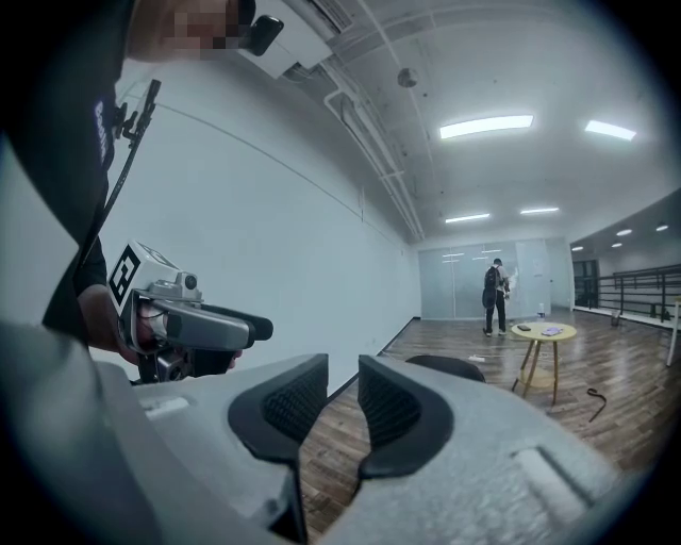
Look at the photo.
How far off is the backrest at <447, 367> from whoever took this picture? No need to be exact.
59 centimeters

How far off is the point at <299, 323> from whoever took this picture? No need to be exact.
116 centimeters

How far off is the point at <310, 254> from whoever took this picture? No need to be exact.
131 centimeters

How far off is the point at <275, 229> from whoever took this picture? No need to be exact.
104 centimeters

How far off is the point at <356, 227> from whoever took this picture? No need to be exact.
200 centimeters

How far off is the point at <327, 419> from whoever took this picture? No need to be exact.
105 centimeters

